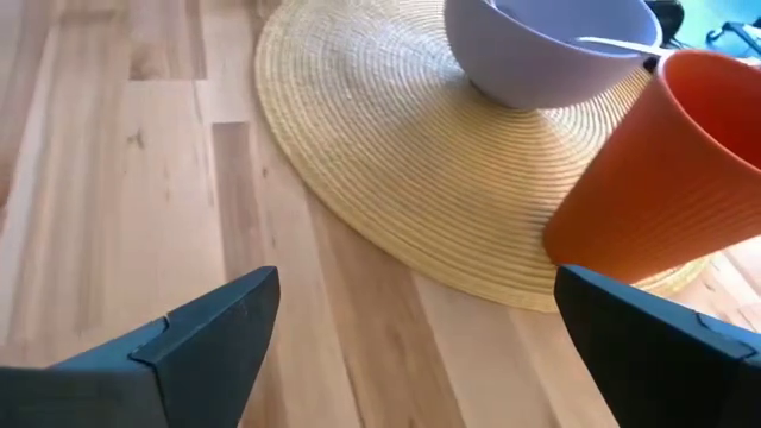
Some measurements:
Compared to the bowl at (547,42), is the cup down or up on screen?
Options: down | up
down
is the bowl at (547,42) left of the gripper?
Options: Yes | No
No
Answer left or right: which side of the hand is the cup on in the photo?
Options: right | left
right
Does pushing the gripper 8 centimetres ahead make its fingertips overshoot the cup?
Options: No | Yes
Yes
